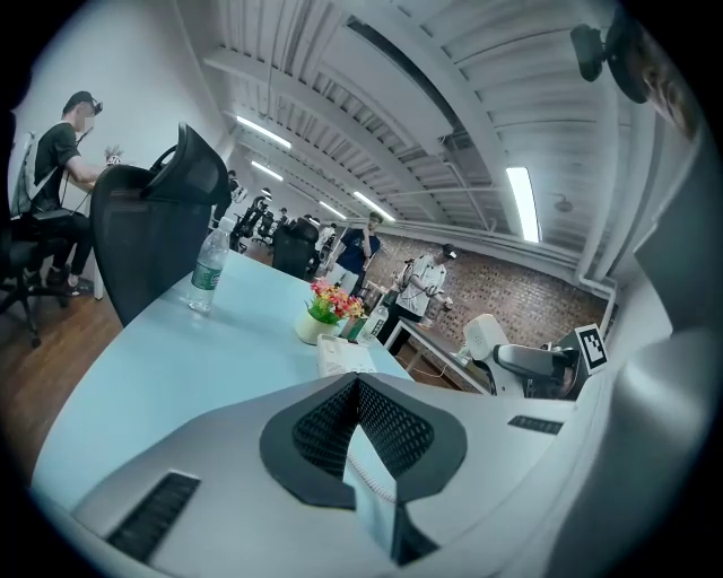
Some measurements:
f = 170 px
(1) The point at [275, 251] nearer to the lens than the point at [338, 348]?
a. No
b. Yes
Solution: a
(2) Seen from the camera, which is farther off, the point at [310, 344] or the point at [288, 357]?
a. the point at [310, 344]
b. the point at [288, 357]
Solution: a
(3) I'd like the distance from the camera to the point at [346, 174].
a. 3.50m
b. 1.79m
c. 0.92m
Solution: a
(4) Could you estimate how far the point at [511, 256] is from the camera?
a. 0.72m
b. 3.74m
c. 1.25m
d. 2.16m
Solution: d
